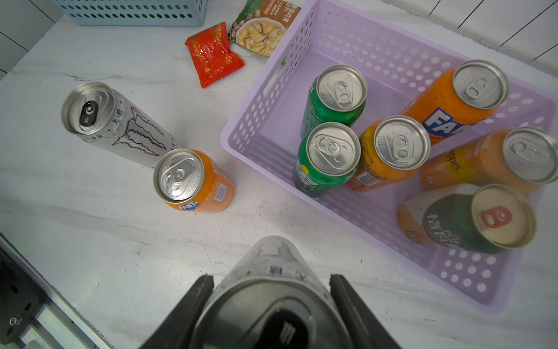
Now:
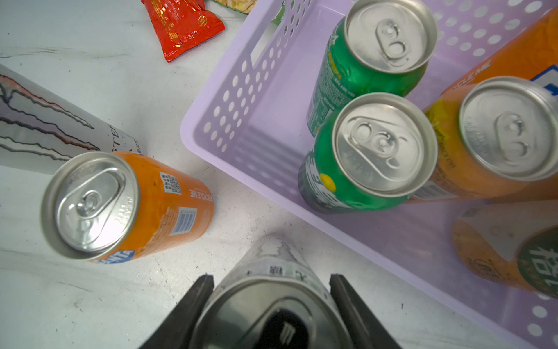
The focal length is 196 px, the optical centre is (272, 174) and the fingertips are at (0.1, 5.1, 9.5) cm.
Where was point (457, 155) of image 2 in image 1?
[373, 156]
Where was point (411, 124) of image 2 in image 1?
[350, 139]
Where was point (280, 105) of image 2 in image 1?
[281, 120]
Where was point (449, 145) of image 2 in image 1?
[370, 151]
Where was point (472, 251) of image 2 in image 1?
[405, 223]
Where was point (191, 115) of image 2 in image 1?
[226, 128]
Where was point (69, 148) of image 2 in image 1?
[153, 146]
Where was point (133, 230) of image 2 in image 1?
[200, 190]
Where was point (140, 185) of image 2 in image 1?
[204, 167]
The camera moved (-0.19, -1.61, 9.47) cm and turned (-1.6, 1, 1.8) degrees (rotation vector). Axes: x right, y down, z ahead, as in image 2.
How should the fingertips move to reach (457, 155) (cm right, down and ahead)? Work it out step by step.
Same point in image 1: (373, 156)
Lens distortion: small
Corrected for the turn = (373, 156) rotated by (1.6, -1, -1.8) degrees = (368, 148)
Disparity in x = 368 - 457 = -89 px
Pixels from centre = 368 - 272 = 96 px
Depth = (focal length * move right - pixels from centre * move ahead) / disparity = (196 * (-0.19) - 96 * 9.47) / (-89) = (-37.24 - 909.12) / (-89) = -946.36 / (-89) = 10.6 cm
Right of the camera = (x - centre x) * depth / focal length = (457 - 272) * 10.6 / 196 = 10.0 cm
Down from the camera = (y - centre y) * depth / focal length = (155 - 174) * 10.6 / 196 = -1.0 cm
Offset = (right, down, depth) - fingertips = (10.0, -1.0, 10.6) - (0.1, 5.1, 9.5) = (9.9, -6.1, 1.1) cm
Is that point where the fingertips would close? no
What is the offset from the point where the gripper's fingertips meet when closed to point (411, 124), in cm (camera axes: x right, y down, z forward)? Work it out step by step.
Same point in image 1: (350, 139)
Lens distortion: small
Corrected for the turn = (350, 139) rotated by (1.6, -1, -1.8) degrees = (345, 131)
Disparity in x = 345 - 411 = -66 px
Pixels from centre = 345 - 272 = 73 px
Depth = (focal length * move right - pixels from centre * move ahead) / disparity = (196 * (-0.19) - 73 * 9.47) / (-66) = (-37.24 - 691.31) / (-66) = -728.55 / (-66) = 11.0 cm
Right of the camera = (x - centre x) * depth / focal length = (411 - 272) * 11.0 / 196 = 7.8 cm
Down from the camera = (y - centre y) * depth / focal length = (124 - 174) * 11.0 / 196 = -2.8 cm
Offset = (right, down, depth) - fingertips = (7.8, -2.8, 11.0) - (0.1, 5.1, 9.5) = (7.7, -7.9, 1.5) cm
Is that point where the fingertips would close? no
